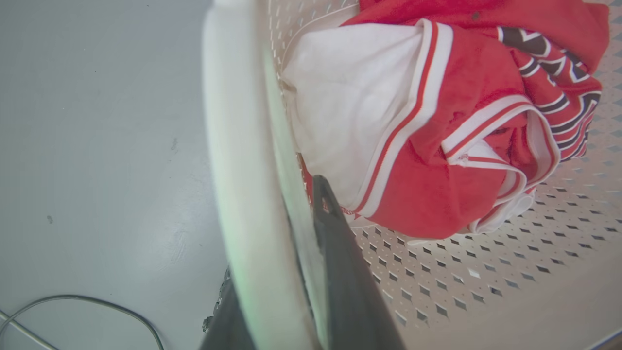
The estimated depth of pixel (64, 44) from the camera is 32.2 centimetres.
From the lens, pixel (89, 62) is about 32.7 centimetres away.
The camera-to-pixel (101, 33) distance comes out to 32.5 centimetres.
